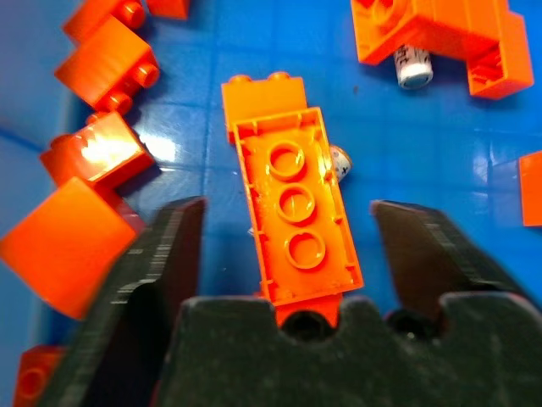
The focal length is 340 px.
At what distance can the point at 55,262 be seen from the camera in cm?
8.7

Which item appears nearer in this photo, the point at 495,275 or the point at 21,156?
the point at 495,275

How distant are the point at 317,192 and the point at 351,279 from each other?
2.9 cm

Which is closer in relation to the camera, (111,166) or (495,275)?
(495,275)

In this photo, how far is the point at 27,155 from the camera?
0.369 feet

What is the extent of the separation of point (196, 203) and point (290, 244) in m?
0.033

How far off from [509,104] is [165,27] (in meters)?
0.152

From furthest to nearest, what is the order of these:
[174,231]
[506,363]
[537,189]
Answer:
[537,189]
[174,231]
[506,363]

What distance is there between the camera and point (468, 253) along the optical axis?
7.1 cm

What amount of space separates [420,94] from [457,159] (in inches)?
1.27

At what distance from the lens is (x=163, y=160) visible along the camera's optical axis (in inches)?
4.89

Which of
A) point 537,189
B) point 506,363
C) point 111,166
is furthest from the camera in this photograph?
point 537,189

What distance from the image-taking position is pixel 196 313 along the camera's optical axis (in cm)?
5.6

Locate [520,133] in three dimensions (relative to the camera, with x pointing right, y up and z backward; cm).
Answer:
(11.2, 3.1, -14.5)

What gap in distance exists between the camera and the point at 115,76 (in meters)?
0.112

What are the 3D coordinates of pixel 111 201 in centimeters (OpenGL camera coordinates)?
(-4.6, 0.1, -9.8)

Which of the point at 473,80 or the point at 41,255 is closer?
the point at 41,255

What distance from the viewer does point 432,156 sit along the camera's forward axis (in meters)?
0.139

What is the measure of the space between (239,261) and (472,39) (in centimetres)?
12.1

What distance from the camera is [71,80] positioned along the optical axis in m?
0.110

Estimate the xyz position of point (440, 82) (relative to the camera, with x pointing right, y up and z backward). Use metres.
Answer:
(0.077, 0.053, -0.146)

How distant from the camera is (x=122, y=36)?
115 millimetres
